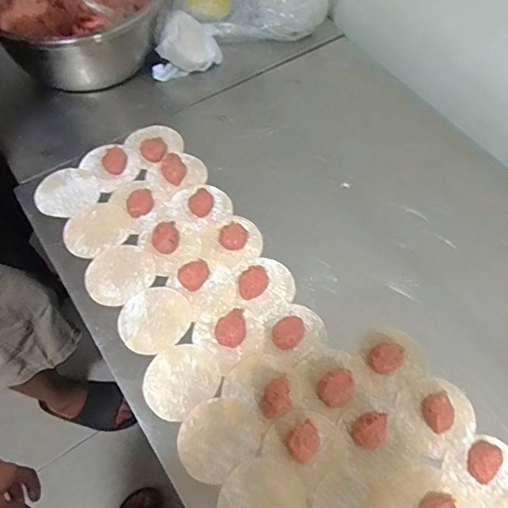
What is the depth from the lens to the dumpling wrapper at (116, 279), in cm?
59.0
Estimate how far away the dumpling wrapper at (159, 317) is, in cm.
56.0
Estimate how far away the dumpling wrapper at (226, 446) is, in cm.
49.3
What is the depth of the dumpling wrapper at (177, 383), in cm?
52.4
